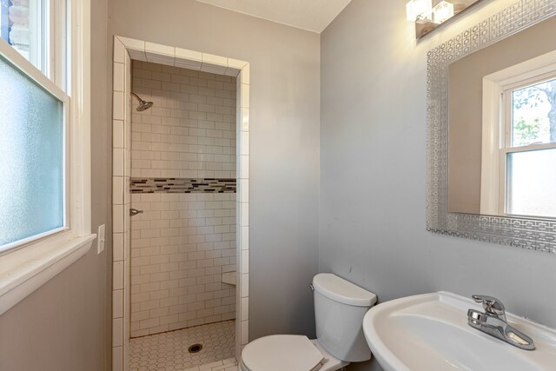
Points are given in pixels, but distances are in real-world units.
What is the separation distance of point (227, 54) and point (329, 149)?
3.06 ft

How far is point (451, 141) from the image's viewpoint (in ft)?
3.13

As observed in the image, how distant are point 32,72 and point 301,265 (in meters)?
1.67

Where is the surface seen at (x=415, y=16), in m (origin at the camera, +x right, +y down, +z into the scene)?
(0.60, -0.73, 1.05)

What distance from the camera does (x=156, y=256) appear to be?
7.20ft

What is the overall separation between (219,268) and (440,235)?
199 cm

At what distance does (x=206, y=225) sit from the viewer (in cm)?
236

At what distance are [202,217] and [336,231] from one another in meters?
1.33

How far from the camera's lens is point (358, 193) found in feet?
4.68

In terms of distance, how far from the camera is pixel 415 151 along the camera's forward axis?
1089 mm

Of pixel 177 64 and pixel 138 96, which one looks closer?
pixel 177 64

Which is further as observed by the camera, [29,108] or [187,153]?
[187,153]

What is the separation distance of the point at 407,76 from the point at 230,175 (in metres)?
1.75

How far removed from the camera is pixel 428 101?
103 cm

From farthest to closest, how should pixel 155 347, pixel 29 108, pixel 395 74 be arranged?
pixel 155 347
pixel 395 74
pixel 29 108

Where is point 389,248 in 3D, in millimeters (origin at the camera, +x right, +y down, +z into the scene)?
(557, 317, 1214)

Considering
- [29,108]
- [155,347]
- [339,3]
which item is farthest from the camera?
[155,347]

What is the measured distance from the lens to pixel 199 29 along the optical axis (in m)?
1.52

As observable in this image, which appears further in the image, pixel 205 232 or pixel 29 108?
pixel 205 232

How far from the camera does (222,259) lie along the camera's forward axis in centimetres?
242

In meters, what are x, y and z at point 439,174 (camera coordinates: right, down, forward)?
(0.66, -0.05, 0.99)

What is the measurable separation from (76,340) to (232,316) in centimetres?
182

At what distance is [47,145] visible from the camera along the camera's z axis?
0.70m
